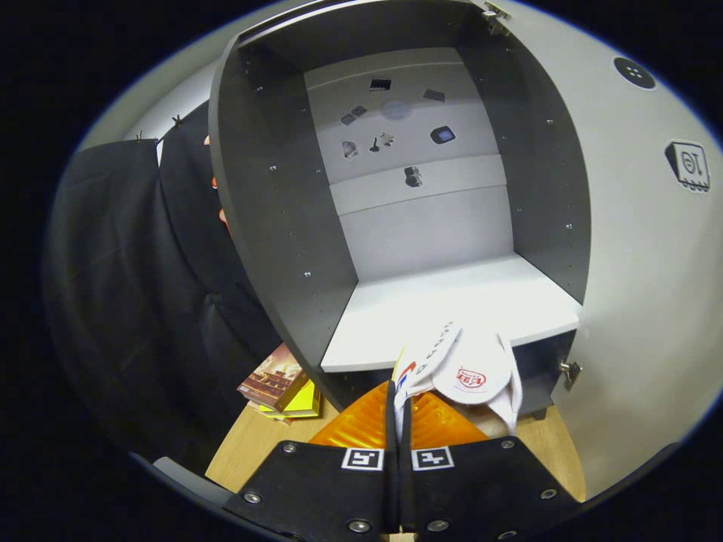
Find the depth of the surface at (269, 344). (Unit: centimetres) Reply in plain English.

Looking through the camera, the surface at (269, 344) is about 111.8 centimetres away.

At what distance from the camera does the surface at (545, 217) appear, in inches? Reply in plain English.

Seen from the camera, the surface at (545, 217) lies at a depth of 11.6 inches.

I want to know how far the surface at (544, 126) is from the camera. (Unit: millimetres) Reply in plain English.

From the viewpoint of this photo, the surface at (544, 126) is 198 millimetres away.

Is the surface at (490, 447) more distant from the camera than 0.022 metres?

yep

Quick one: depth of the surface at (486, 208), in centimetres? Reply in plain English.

Along the camera's viewing axis, the surface at (486, 208) is 44.1 centimetres out.

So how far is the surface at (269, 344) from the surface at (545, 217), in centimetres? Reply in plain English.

The distance of the surface at (269, 344) from the surface at (545, 217) is about 122.2 centimetres.

